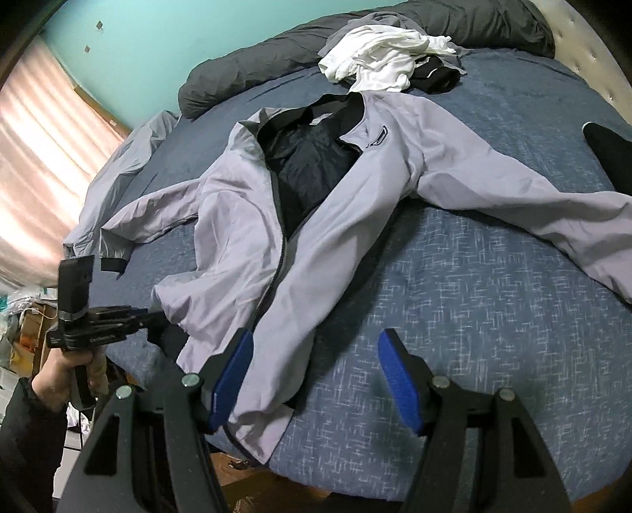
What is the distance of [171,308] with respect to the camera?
0.815 feet

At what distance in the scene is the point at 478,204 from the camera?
221 millimetres

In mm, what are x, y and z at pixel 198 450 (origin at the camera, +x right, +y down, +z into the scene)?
(-31, 47, 45)

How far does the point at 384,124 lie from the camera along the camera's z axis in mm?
339

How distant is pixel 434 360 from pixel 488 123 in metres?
0.414

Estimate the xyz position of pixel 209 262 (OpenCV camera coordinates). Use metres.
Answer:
(-0.168, -0.013, 0.355)

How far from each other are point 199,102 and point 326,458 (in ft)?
4.476

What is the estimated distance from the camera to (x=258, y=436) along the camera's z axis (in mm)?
216

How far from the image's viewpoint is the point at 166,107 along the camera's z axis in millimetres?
1188

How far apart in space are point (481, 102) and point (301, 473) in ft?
2.247

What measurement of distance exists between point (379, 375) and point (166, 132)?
5.446ft

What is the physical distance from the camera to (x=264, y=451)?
8.28 inches

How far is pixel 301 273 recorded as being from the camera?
217 millimetres

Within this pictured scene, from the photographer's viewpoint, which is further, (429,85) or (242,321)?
(429,85)

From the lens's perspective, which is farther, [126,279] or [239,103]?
[239,103]

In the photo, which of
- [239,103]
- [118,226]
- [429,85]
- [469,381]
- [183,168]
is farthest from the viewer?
[239,103]

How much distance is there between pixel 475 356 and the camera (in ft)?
0.588

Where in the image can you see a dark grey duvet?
[276, 55]
